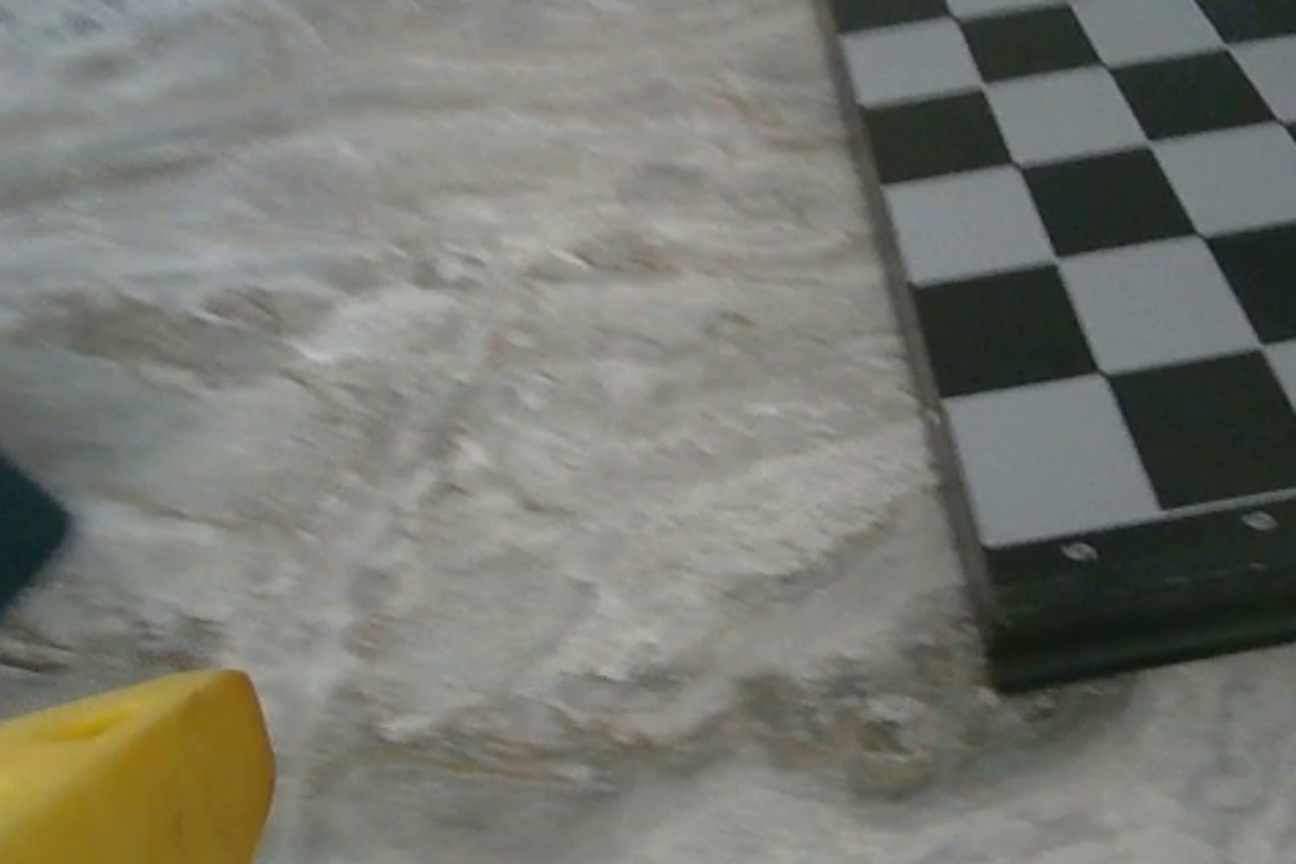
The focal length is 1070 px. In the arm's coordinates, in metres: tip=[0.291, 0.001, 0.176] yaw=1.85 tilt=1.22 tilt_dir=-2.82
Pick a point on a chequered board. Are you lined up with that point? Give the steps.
Chequered board: at (1190, 206)
Where the gripper would land, going straight down: below the image
Offset right in the image: about 0.095 m
Offset up in the image: about 0.181 m
Image right, in the arm's axes = (cos(yaw), sin(yaw)) = (cos(1.85), sin(1.85)) = (-0.276, 0.961)
Image up, in the arm's axes = (-sin(yaw), cos(yaw)) = (-0.961, -0.276)
Move = offset right * image right + offset up * image up = 0.095 * (-0.276, 0.961) + 0.181 * (-0.961, -0.276) = (-0.200, 0.041) m
Goal = tip + move = (0.291, 0.001) + (-0.200, 0.041) = (0.091, 0.042) m
Length of the move = sqrt((-0.200)^2 + 0.041^2) = 0.204 m
Lined up (within 0.02 m)? 0.204 >= 0.02, so no
